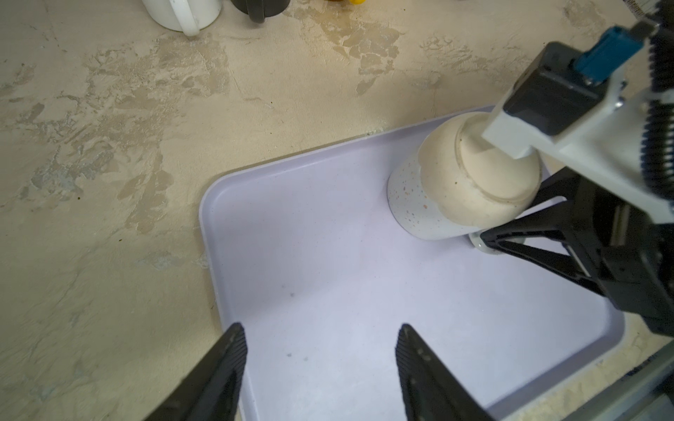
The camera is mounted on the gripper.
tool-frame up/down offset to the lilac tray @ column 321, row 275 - Down: 69 millimetres.
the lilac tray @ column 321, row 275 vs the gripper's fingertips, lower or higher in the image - Higher.
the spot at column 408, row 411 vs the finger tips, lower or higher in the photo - Lower.
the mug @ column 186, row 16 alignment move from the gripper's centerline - Left: 126 millimetres, up: 135 millimetres.
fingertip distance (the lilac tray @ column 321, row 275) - 129 millimetres.
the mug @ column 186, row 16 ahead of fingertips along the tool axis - 214 millimetres.
